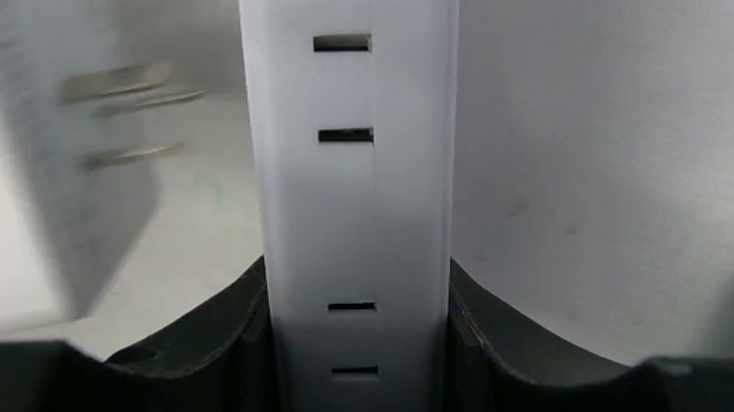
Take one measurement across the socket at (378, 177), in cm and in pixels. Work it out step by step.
Physical span ≈ 2.8 cm
Edges: (259, 177), (452, 177)
Span in the image = 452 - 259 = 193 px
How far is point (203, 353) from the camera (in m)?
0.074
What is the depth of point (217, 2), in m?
0.166
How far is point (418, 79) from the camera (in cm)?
7.6
